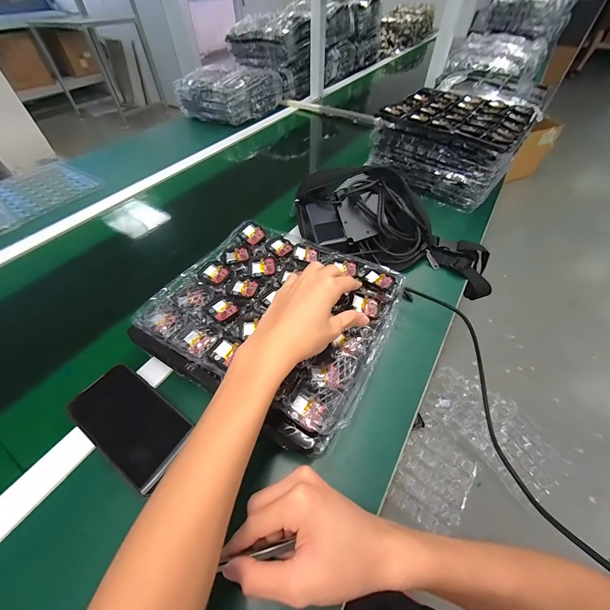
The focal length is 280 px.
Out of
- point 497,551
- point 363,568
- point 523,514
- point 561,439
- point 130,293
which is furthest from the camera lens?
point 130,293

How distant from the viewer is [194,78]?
0.948 metres

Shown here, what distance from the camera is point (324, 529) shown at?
0.220 metres

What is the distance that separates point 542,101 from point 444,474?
3.760 ft

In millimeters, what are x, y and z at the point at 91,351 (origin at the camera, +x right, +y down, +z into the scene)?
(-339, 74, 446)

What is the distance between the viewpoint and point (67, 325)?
122.3 centimetres

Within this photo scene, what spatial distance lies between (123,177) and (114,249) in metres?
0.987

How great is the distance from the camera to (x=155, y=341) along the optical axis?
1.137 ft

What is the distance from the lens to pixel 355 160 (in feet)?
3.935

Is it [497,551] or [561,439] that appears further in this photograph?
[561,439]

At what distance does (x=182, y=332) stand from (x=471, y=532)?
1013mm

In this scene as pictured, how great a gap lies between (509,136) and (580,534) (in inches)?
43.50

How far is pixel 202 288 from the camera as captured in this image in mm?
418

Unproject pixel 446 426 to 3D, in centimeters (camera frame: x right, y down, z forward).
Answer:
(50.7, 43.4, 100.2)

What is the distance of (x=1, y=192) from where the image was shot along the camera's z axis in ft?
2.160

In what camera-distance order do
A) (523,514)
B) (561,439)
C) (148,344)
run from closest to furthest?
(148,344) → (523,514) → (561,439)

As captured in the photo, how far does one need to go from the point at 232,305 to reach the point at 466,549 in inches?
14.20

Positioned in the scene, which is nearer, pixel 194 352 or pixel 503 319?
pixel 194 352

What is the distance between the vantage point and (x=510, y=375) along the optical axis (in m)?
1.093

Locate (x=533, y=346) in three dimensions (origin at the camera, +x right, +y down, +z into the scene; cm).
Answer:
(93.9, 16.9, 115.2)

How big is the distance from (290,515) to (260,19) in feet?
4.796

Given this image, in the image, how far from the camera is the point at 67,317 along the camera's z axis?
1.226 m

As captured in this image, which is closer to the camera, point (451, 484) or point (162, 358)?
point (162, 358)
